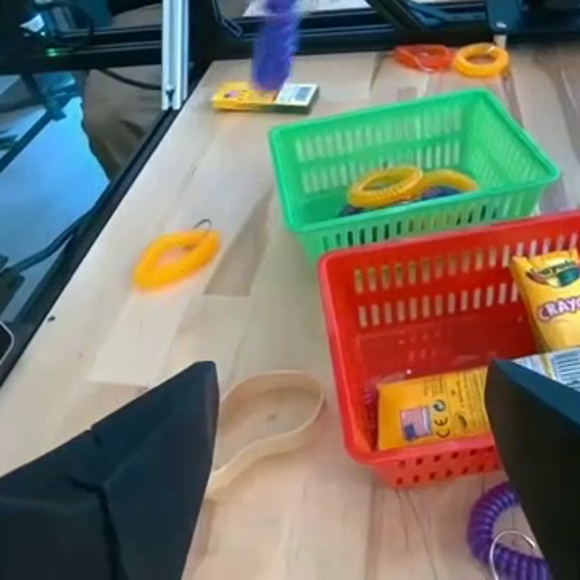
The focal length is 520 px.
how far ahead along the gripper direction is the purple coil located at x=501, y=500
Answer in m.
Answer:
0.079 m
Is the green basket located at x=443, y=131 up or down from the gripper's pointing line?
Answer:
up
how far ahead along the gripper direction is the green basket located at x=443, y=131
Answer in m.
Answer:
0.288 m
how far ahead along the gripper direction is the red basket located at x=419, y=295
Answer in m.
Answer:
0.166 m
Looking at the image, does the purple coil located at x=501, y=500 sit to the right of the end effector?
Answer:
yes
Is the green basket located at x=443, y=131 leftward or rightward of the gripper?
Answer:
right
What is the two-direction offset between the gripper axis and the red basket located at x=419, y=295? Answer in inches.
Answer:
1.8 in to the right; 1.8 in down
